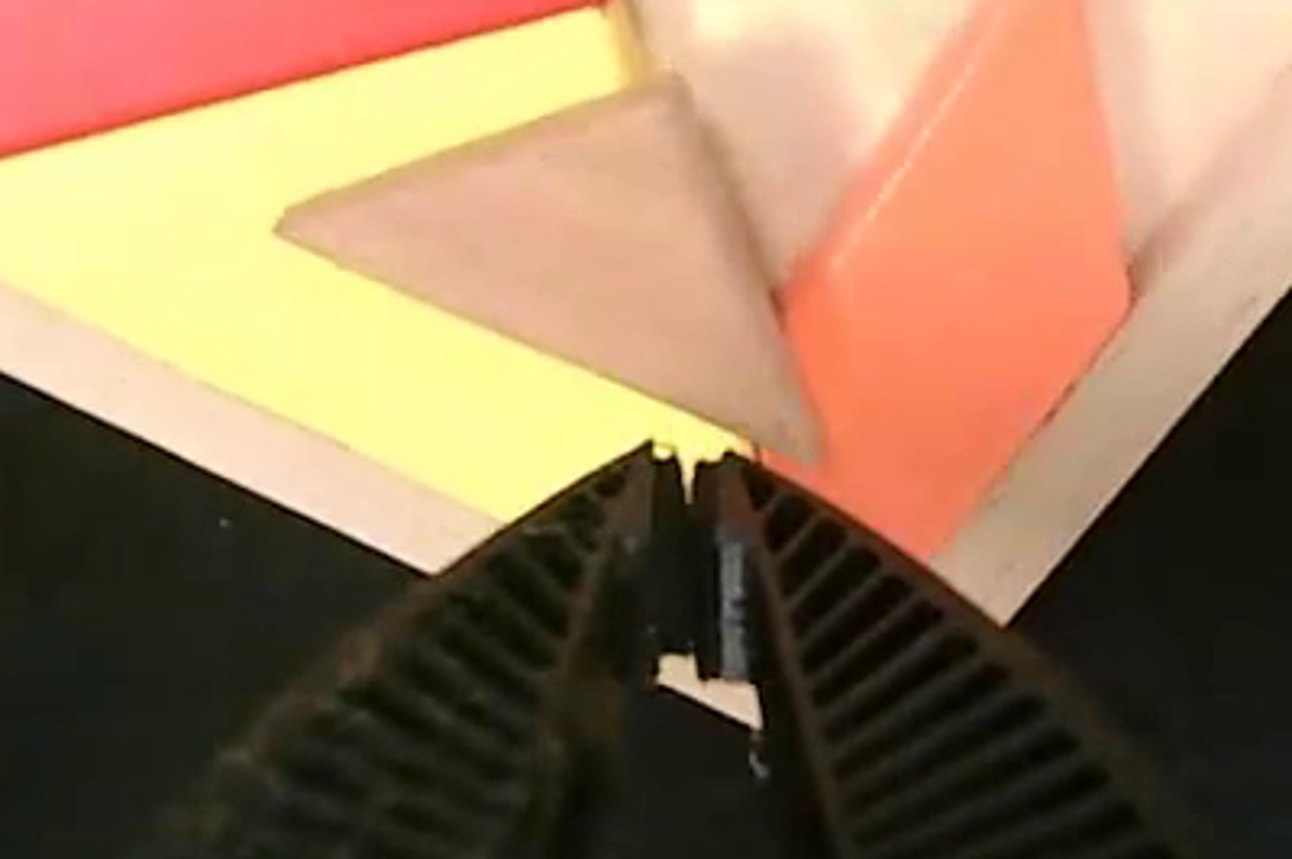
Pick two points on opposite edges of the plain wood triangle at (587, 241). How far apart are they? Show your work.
Actual size ≈ 2.6 cm
Edges: (542, 349), (657, 79)
Apparent size = √((657 - 542)² + (349 - 79)²) = 293 px
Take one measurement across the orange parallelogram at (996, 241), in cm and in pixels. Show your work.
Actual size ≈ 2.6 cm
Edges: (874, 156), (1115, 324)
Apparent size = √((1115 - 874)² + (324 - 156)²) = 294 px
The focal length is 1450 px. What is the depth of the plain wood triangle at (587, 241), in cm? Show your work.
Distance = focal length · actual size / apparent size = 1450 · 2.6 / 293 = 12.9 cm
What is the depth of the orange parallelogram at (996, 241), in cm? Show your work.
Distance = focal length · actual size / apparent size = 1450 · 2.6 / 294 = 12.8 cm
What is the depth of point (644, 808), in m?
0.162
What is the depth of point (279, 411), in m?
0.136
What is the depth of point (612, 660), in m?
0.110
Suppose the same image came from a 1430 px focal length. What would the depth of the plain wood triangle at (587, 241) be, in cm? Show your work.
Distance = focal length · actual size / apparent size = 1430 · 2.6 / 293 = 12.7 cm
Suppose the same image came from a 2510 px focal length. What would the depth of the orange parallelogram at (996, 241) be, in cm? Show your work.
Distance = focal length · actual size / apparent size = 2510 · 2.6 / 294 = 22.2 cm
